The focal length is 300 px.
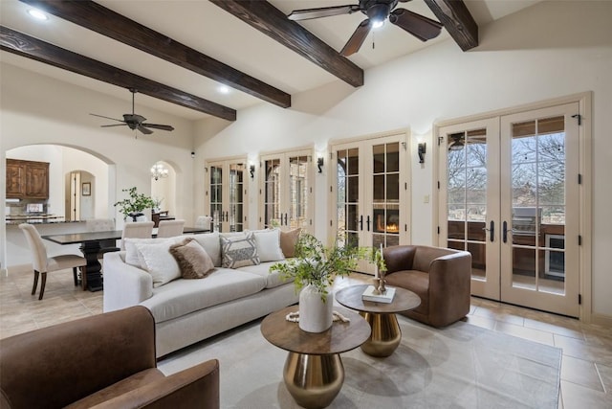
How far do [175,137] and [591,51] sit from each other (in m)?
7.89

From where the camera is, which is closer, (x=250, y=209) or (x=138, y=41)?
(x=138, y=41)

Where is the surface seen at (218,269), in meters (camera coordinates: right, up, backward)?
(-0.97, -0.72, -3.30)

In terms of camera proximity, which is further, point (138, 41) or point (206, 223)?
point (206, 223)

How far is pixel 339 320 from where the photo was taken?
6.77 ft

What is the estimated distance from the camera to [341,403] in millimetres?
1877

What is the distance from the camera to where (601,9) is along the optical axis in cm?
310

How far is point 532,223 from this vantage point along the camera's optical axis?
356 cm

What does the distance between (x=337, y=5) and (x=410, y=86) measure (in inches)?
68.3

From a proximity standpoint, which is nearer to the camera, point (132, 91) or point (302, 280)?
point (302, 280)

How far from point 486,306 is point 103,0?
5783 millimetres

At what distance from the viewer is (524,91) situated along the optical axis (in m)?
3.57

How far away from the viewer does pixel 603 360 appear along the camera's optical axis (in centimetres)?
242

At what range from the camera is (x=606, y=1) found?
10.1ft

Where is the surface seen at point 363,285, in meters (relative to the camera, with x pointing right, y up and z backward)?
(0.57, -0.79, -2.92)

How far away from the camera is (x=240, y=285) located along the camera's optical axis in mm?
2912

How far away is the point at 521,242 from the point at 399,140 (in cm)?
215

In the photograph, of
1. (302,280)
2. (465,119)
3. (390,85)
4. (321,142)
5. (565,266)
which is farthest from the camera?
(321,142)

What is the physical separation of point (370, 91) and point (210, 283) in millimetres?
3978

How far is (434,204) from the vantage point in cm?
430

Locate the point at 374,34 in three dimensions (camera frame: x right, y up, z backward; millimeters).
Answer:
(924, 2301, -4035)

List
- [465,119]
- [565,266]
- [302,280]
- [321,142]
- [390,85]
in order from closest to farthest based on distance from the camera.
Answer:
[302,280]
[565,266]
[465,119]
[390,85]
[321,142]

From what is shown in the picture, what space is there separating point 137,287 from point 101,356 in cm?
107
